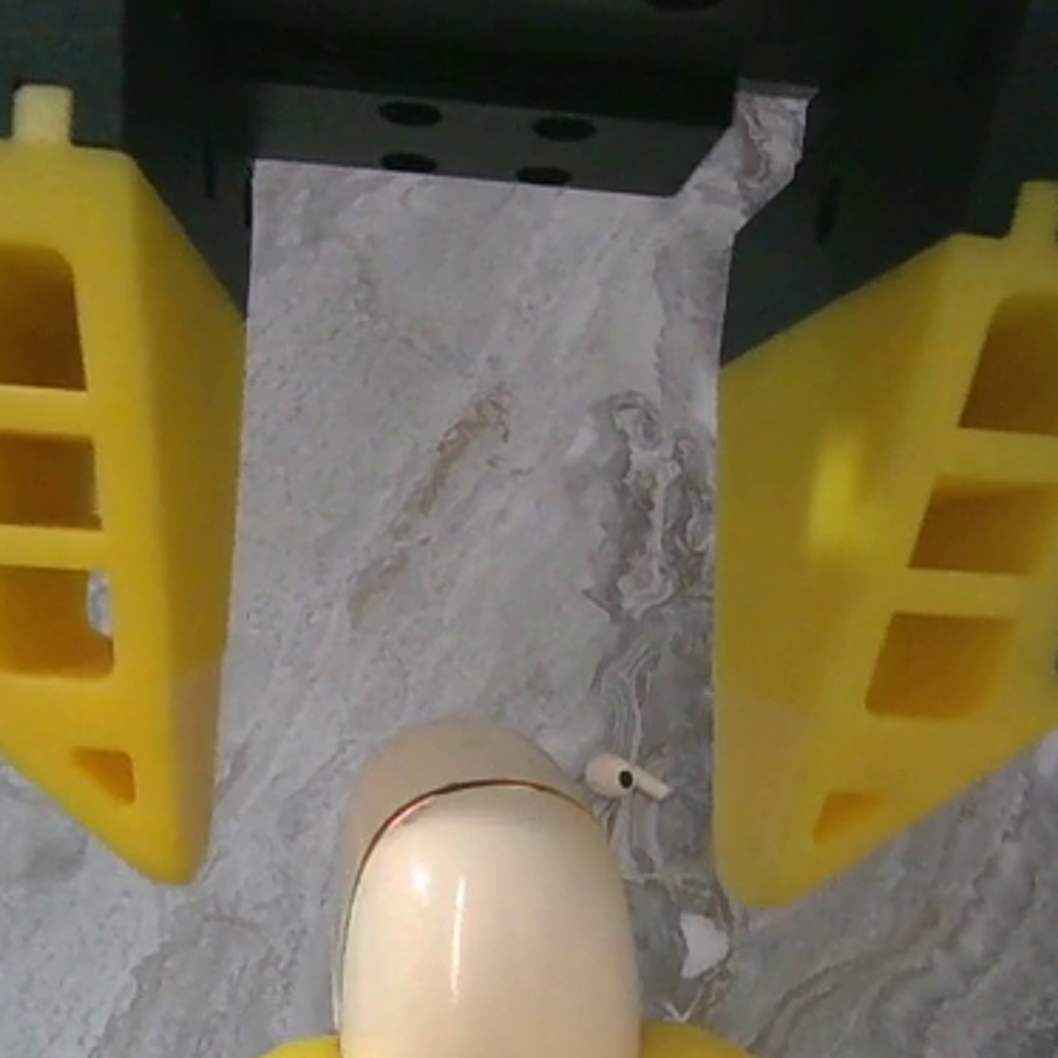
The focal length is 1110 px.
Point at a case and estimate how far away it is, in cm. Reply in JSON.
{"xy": [489, 968], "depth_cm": 7.6}
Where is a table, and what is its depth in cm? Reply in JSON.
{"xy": [503, 426], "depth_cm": 44.1}
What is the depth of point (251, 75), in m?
0.09
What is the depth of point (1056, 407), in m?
0.08
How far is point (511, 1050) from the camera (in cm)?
7.5
